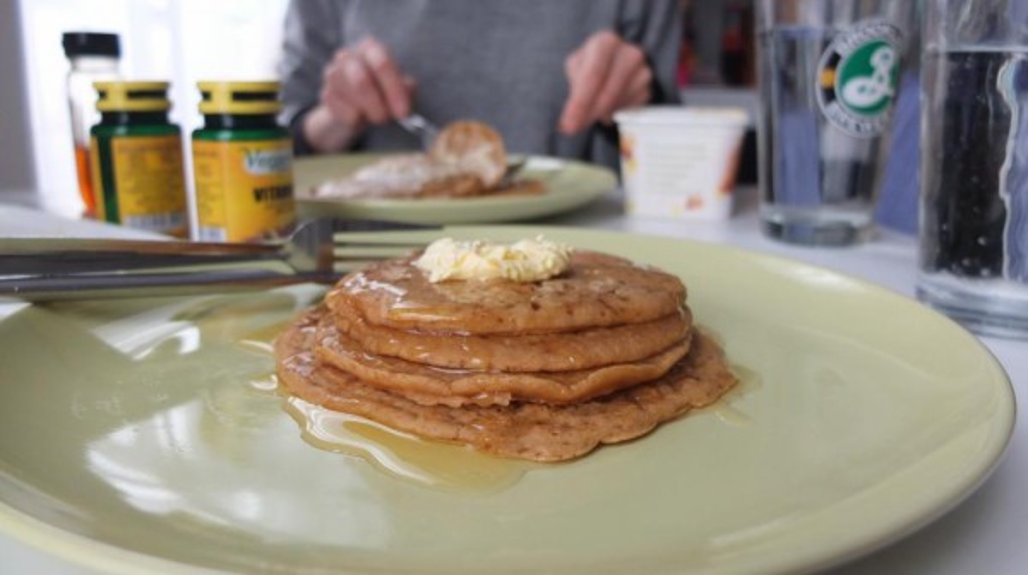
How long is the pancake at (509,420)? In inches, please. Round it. around 4 in
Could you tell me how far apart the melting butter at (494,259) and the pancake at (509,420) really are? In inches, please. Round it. around 2 in
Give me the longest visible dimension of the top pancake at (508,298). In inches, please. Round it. around 4 in
